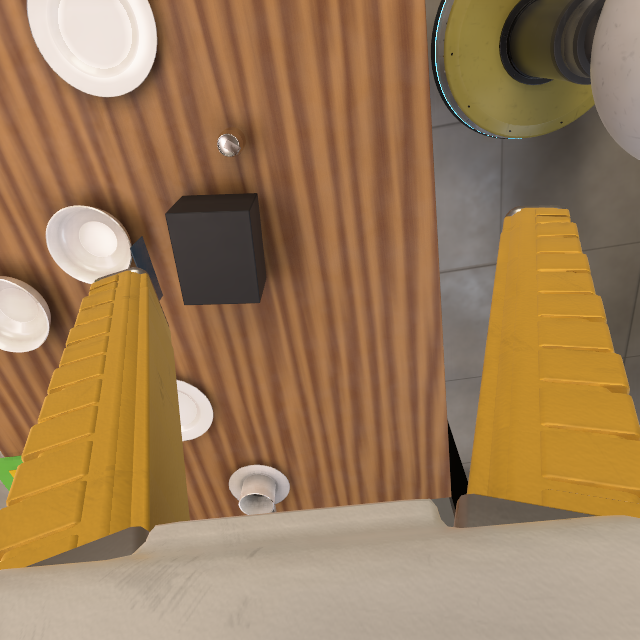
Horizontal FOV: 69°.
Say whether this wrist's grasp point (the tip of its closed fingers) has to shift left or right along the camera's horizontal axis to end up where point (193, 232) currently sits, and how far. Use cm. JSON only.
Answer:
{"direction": "left", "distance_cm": 19.8}

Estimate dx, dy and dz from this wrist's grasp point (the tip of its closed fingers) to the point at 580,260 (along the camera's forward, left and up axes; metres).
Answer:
(-0.056, -0.061, -0.002)

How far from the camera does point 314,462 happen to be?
1.12 meters

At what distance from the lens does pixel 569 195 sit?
1.54m

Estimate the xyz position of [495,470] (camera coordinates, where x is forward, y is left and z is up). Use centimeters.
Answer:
(6.7, -2.5, -2.2)

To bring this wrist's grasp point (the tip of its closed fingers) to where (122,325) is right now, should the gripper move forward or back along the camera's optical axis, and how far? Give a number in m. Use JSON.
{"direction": "back", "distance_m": 0.042}

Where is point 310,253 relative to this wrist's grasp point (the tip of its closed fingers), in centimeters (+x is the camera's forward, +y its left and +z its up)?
(67.8, 1.9, 10.4)

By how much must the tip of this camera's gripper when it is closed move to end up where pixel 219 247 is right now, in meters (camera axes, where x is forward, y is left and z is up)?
(0.568, 0.160, 0.098)

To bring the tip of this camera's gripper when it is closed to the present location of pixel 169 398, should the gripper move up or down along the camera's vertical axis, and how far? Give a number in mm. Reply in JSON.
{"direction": "down", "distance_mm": 37}

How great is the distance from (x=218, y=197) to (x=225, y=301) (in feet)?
0.57

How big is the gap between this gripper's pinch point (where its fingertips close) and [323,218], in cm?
66.5

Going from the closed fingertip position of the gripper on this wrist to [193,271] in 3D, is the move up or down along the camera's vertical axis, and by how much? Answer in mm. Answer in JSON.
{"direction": "up", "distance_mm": 62}

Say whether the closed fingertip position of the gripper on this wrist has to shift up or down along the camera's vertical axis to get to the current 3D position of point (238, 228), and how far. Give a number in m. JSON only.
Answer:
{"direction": "up", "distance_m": 0.125}

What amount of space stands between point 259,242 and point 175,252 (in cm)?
14.0

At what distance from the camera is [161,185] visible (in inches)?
30.98

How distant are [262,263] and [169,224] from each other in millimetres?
174

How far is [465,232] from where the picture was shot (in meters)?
1.61

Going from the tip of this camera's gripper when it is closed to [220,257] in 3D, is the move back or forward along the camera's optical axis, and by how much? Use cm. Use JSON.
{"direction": "forward", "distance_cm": 57.6}

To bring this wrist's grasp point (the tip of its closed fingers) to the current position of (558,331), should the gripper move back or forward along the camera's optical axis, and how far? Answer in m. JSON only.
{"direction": "back", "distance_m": 0.078}

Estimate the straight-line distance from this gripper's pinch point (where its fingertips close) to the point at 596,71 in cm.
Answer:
62.4
